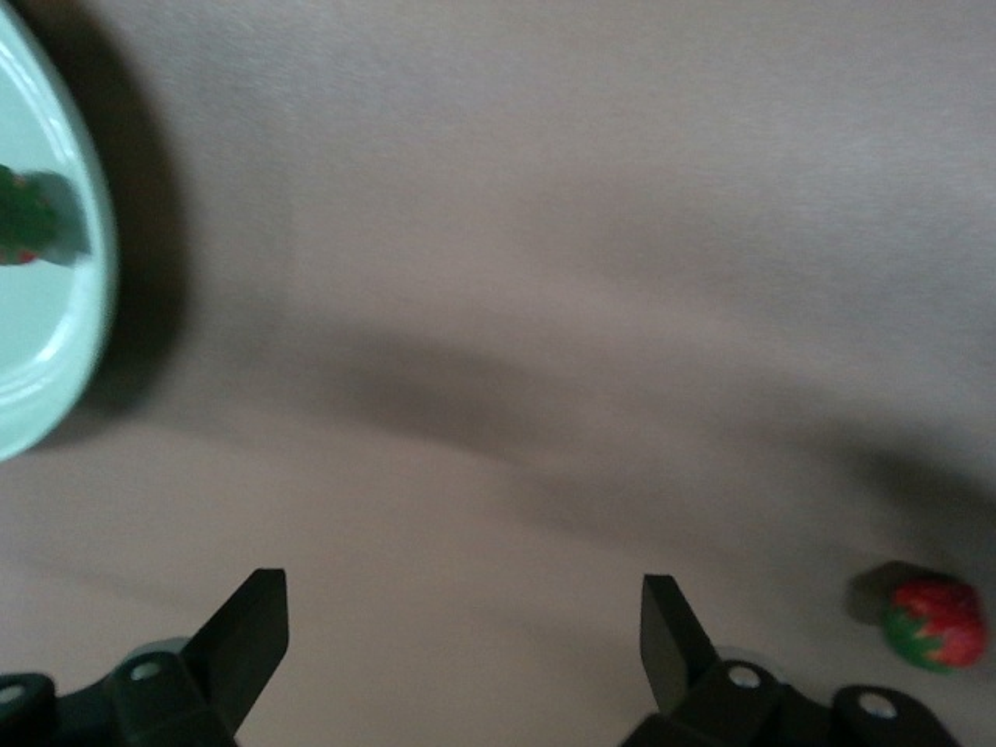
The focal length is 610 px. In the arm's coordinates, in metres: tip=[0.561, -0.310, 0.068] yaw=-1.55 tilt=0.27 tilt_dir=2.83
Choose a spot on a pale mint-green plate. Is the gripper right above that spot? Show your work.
Pale mint-green plate: pixel (56, 302)
Going straight down, the gripper lands at: (492, 478)
Offset right in the picture: about -0.154 m
Offset up in the picture: about 0.071 m
Picture right, in the arm's axes = (cos(yaw), sin(yaw)) = (cos(-1.55), sin(-1.55)) = (0.021, -1.000)
Picture up, in the arm's axes = (-sin(yaw), cos(yaw)) = (1.000, 0.021)
Move = offset right * picture right + offset up * picture up = -0.154 * (0.021, -1.000) + 0.071 * (1.000, 0.021) = (0.068, 0.155) m
Goal = tip + move = (0.561, -0.310) + (0.068, 0.155) = (0.629, -0.155) m
Distance to move = sqrt(0.068^2 + 0.155^2) = 0.169 m
Lined up (within 0.02 m)? 0.169 >= 0.02, so no
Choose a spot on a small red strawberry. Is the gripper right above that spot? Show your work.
Small red strawberry: pixel (936, 626)
Going straight down, the gripper lands at: (492, 478)
Offset right in the picture: about 0.167 m
Offset up in the picture: about -0.051 m
Picture right, in the arm's axes = (cos(yaw), sin(yaw)) = (cos(-1.55), sin(-1.55)) = (0.021, -1.000)
Picture up, in the arm's axes = (-sin(yaw), cos(yaw)) = (1.000, 0.021)
Move = offset right * picture right + offset up * picture up = 0.167 * (0.021, -1.000) + (-0.051) * (1.000, 0.021) = (-0.047, -0.168) m
Goal = tip + move = (0.561, -0.310) + (-0.047, -0.168) = (0.514, -0.478) m
Distance to move = sqrt((-0.047)^2 + (-0.168)^2) = 0.174 m
Lined up (within 0.02 m)? 0.174 >= 0.02, so no
